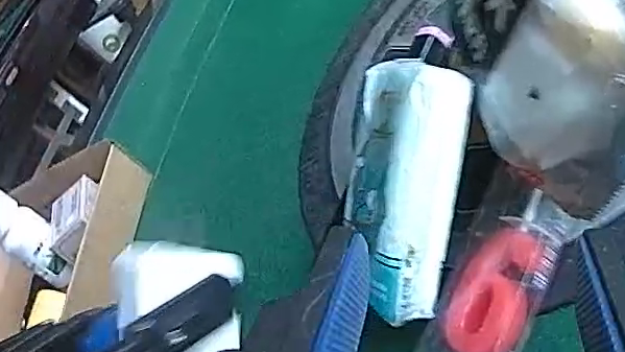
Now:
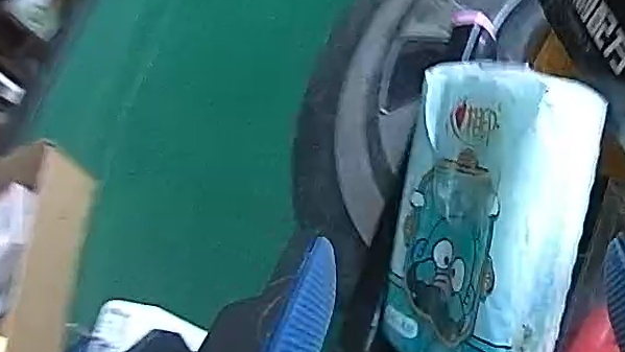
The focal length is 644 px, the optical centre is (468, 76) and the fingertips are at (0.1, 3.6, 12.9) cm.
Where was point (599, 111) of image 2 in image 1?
[467, 90]
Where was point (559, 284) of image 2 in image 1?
[437, 217]
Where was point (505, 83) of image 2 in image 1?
[403, 70]
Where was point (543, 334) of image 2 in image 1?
[425, 254]
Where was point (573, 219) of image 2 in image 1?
[443, 168]
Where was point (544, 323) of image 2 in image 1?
[425, 244]
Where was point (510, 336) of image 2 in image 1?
[398, 251]
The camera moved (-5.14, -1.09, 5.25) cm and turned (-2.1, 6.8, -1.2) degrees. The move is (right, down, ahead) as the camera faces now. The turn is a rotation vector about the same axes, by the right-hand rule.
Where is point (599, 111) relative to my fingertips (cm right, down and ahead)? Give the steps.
Same point in image 1: (467, 90)
Lens distortion: small
Without the rotation = (467, 90) rotated by (2.1, -6.8, 1.2) degrees = (390, 66)
Disparity in x = 390 − 599 = -209 px
Pixels from centre = 390 − 468 = -78 px
Depth = (focal length × move right − pixels from centre × move ahead) ÷ disparity = (644 × (-5.14) − (-78) × 5.25) ÷ (-209) = (-3310.16 − (-409.5)) ÷ (-209) = -2900.66 ÷ (-209) = 13.9 cm
Right of the camera = (x − centre x) × depth ÷ focal length = (599 − 468) × 13.9 ÷ 644 = 2.8 cm
Down from the camera = (y − centre y) × depth ÷ focal length = (111 − 76) × 13.9 ÷ 644 = 0.8 cm
From the fingertips = (right, down, depth) − fingertips = (2.8, 0.8, 13.9) − (0.1, 3.6, 12.9) = (2.7, -2.8, 1.0) cm
Would the fingertips close on that exact spot? no
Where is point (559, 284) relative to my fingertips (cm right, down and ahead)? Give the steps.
Same point in image 1: (437, 217)
Lens distortion: small
Without the rotation = (437, 217) rotated by (2.1, -6.8, 1.2) degrees = (357, 193)
Disparity in x = 357 − 559 = -202 px
Pixels from centre = 357 − 468 = -111 px
Depth = (focal length × move right − pixels from centre × move ahead) ÷ disparity = (644 × (-5.14) − (-111) × 5.25) ÷ (-202) = (-3310.16 − (-582.75)) ÷ (-202) = -2727.41 ÷ (-202) = 13.5 cm
Right of the camera ≈ 2.0 cm
Down from the camera ≈ 4.5 cm
From the fingertips = (right, down, depth) − fingertips = (2.0, 4.5, 13.5) − (0.1, 3.6, 12.9) = (1.9, 0.9, 0.6) cm
Would the fingertips close on that exact spot? maybe
